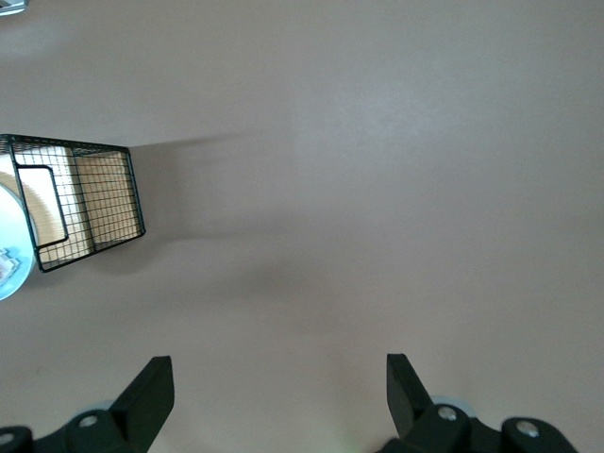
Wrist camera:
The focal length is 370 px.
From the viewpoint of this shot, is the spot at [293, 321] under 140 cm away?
yes
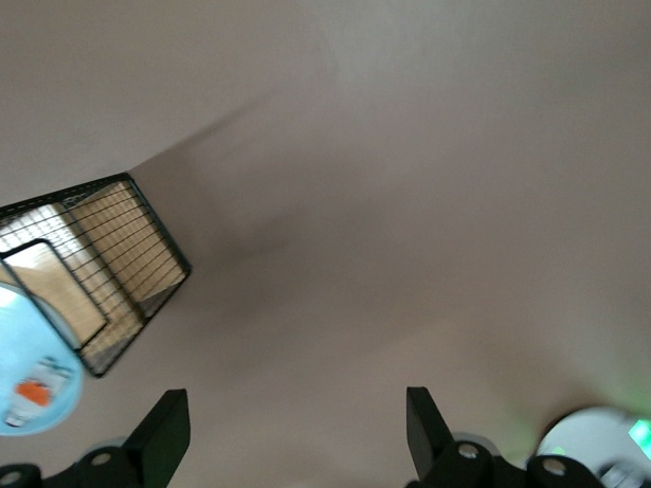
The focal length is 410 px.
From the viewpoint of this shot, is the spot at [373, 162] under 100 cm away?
yes
